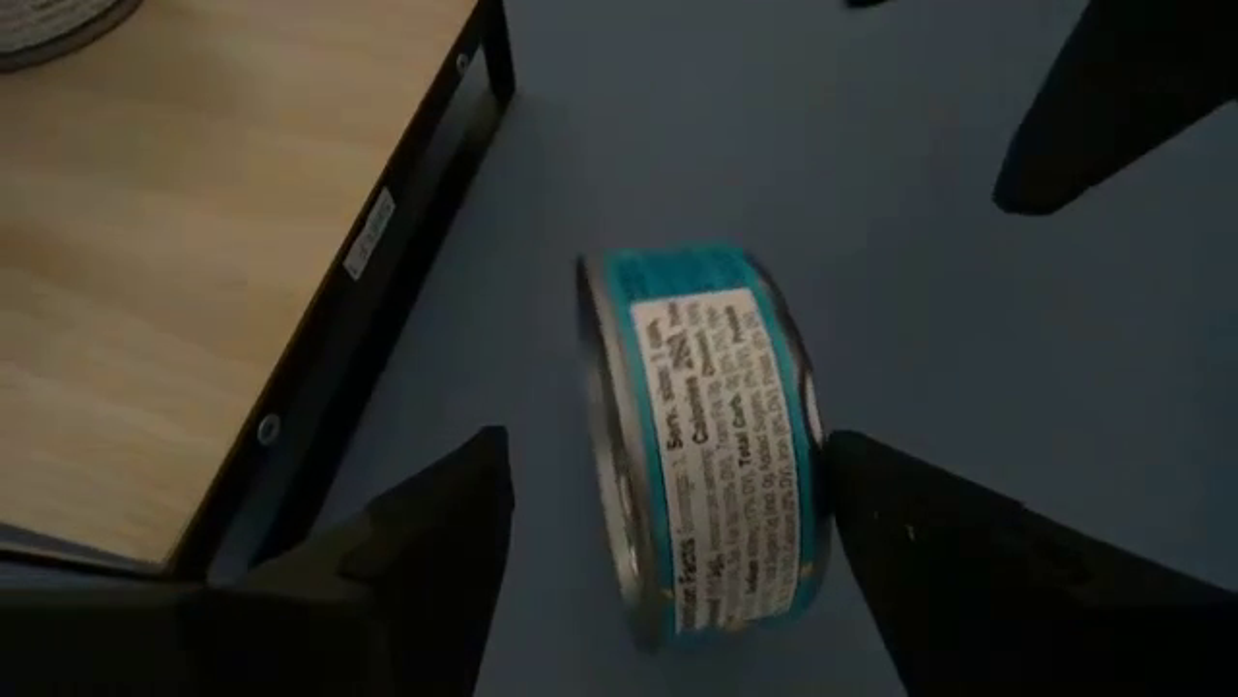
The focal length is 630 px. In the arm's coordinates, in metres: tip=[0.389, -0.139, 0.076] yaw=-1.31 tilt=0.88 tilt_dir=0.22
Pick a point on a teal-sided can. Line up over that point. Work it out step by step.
Teal-sided can: at (707, 455)
Going straight down, the gripper lands at: (680, 463)
Error right in the picture ≈ 0.004 m
Error up in the picture ≈ -0.001 m
Picture right, in the arm's axes = (cos(yaw), sin(yaw)) = (cos(-1.31), sin(-1.31)) = (0.258, -0.966)
Picture up, in the arm's axes = (-sin(yaw), cos(yaw)) = (0.966, 0.258)
Move = error right × picture right + error up × picture up = 0.004 × (0.258, -0.966) + (-0.001) × (0.966, 0.258) = (0.000, -0.004) m
Target = tip + move = (0.389, -0.139) + (0.000, -0.004) = (0.389, -0.143) m
Distance to move = √(0.000² + (-0.004)²) = 0.004 m
Lined up before moving (within 0.02 m)? 0.004 < 0.02, so yes
